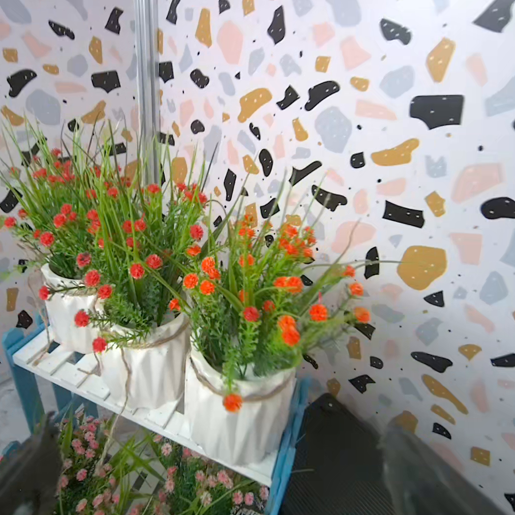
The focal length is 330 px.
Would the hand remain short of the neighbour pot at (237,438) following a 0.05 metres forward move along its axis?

yes

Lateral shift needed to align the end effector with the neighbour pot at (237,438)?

right by 0.010 metres

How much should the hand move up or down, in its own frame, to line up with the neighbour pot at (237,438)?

down by 0.134 metres

